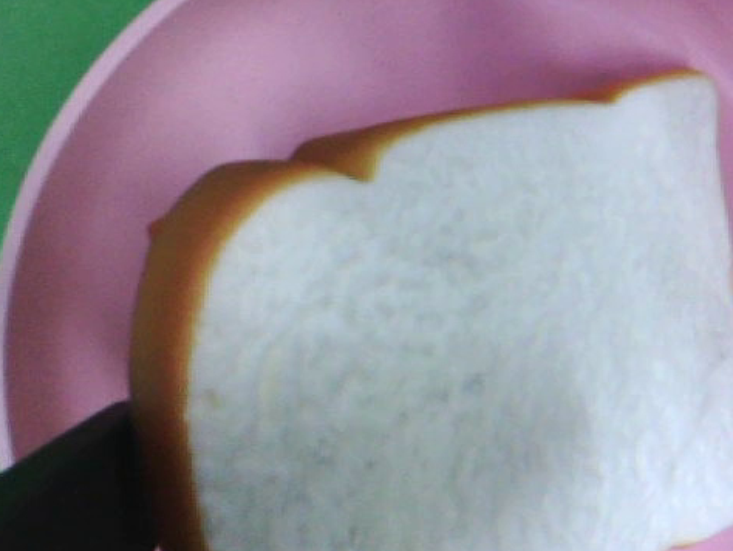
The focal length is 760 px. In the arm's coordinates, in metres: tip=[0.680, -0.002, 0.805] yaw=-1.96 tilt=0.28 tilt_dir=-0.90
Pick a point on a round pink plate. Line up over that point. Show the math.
Round pink plate: at (337, 20)
Spot straight below the gripper: (431, 353)
Offset right in the image ≈ -0.021 m
Offset up in the image ≈ 0.075 m
Image right, in the arm's axes = (cos(yaw), sin(yaw)) = (cos(-1.96), sin(-1.96)) = (-0.379, -0.925)
Image up, in the arm's axes = (-sin(yaw), cos(yaw)) = (0.925, -0.379)
Move = offset right × image right + offset up × image up = -0.021 × (-0.379, -0.925) + 0.075 × (0.925, -0.379) = (0.077, -0.009) m
Goal = tip + move = (0.680, -0.002) + (0.077, -0.009) = (0.757, -0.011) m
Distance to move = √(0.077² + (-0.009)²) = 0.078 m
Lined up already (within 0.02 m)? 0.078 ≥ 0.02, so no
